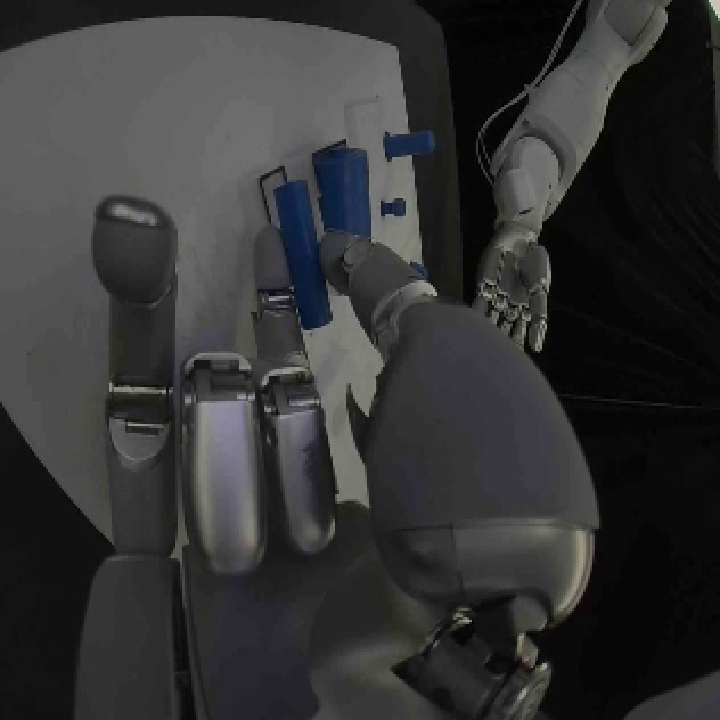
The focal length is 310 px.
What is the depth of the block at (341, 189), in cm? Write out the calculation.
Physical span ≈ 2.5 cm
Edges: (319, 191), (367, 188)
Apparent span = √((367 − 319)² + (191 − 188)²) = 48 px
Depth = focal length × physical span / apparent span = 310 × 2.5 / 48 = 16.1 cm
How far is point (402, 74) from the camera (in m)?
0.30
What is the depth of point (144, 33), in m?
0.08
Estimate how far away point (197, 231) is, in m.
0.11
